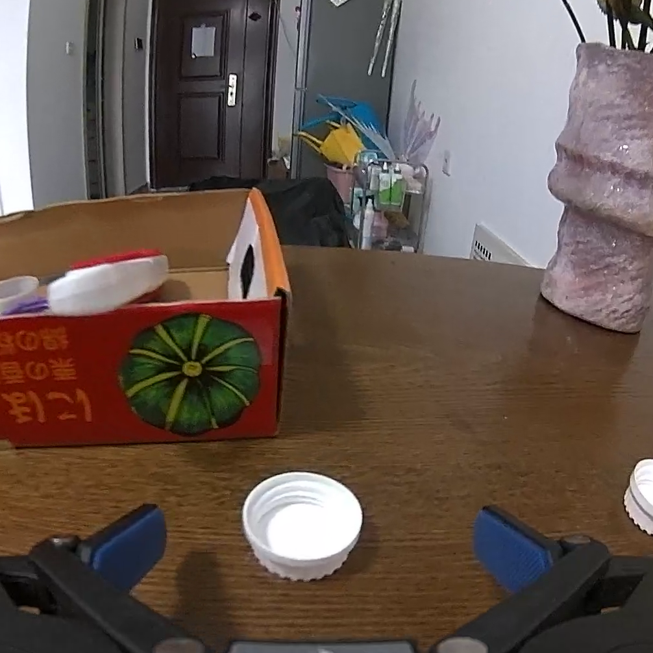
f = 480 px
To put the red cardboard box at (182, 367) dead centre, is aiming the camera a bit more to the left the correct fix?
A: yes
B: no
A
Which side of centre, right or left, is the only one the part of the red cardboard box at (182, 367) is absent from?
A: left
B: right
B
